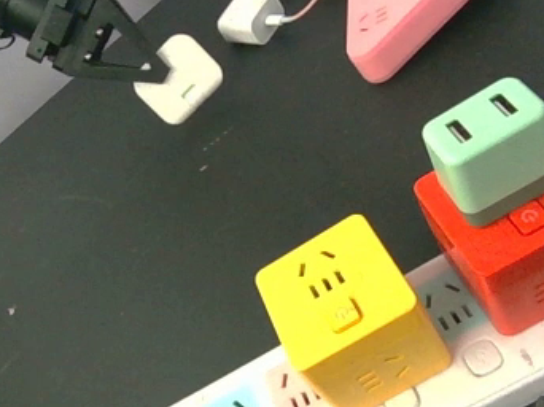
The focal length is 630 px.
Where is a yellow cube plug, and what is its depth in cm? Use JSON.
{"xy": [352, 325], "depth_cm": 25.6}
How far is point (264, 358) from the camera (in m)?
0.340
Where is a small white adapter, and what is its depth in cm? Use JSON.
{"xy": [193, 78], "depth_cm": 50.9}
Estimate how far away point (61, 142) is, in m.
0.636
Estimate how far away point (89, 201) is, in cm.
55.3
